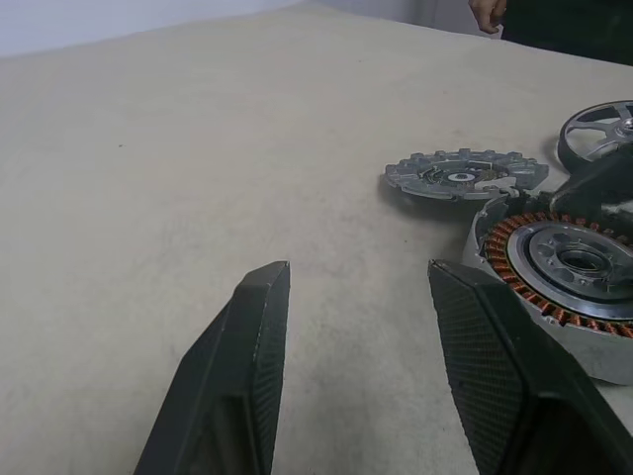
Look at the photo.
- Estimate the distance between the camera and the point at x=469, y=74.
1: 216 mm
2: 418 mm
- 2
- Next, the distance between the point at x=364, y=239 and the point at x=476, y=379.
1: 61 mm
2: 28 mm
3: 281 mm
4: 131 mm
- 4
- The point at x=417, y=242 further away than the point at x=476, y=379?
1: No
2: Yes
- 2
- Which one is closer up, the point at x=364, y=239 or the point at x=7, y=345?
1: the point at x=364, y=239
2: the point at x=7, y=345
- 2
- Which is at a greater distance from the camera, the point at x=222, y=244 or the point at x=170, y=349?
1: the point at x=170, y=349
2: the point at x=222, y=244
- 2
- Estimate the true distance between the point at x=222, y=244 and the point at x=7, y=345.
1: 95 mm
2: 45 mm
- 1
